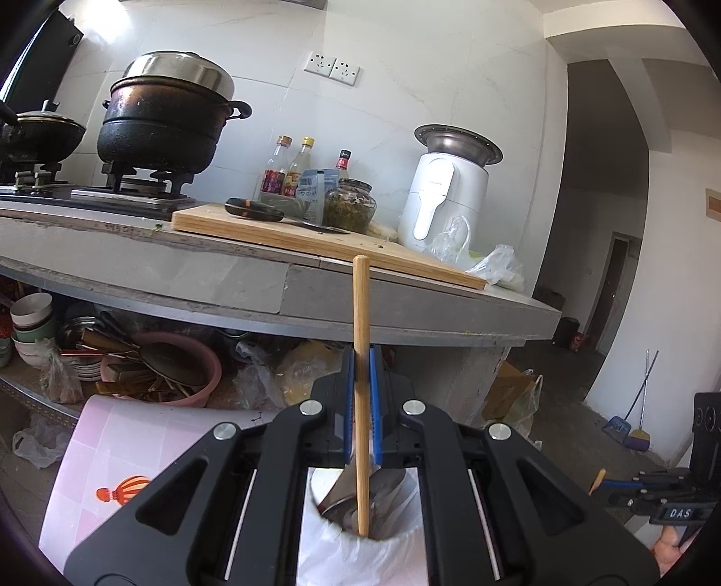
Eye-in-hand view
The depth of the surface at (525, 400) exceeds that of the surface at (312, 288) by 0.82 m.
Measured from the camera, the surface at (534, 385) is 1.12 m away.
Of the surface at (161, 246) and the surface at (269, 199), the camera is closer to the surface at (161, 246).
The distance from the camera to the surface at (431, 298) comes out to 0.36 m.
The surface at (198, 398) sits 0.41 m from the camera.
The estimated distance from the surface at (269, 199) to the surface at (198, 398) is 0.42 m.
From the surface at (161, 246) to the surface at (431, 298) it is 0.33 m.
